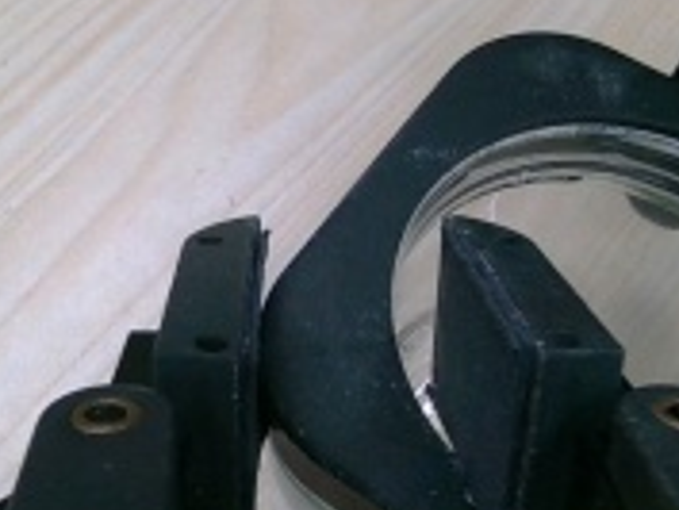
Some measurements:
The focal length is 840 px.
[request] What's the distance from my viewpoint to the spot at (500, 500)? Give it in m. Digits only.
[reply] 0.083
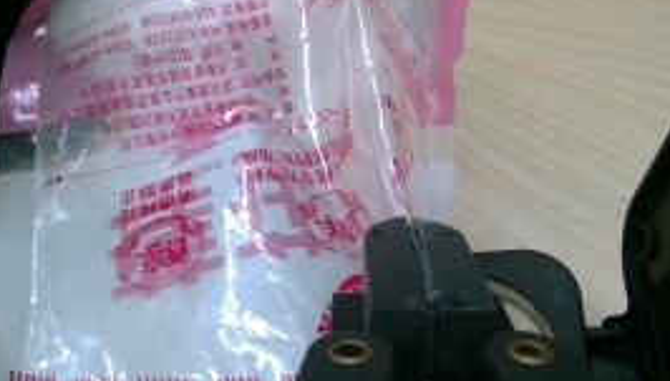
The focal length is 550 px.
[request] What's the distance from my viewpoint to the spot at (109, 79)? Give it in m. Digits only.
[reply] 0.151
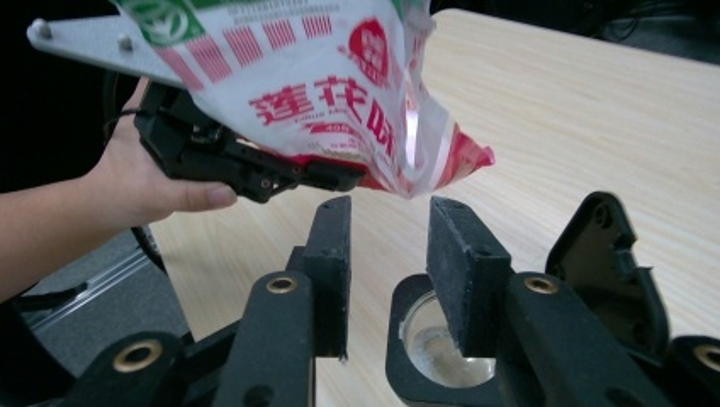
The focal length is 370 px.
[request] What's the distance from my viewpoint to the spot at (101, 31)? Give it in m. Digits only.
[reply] 0.158
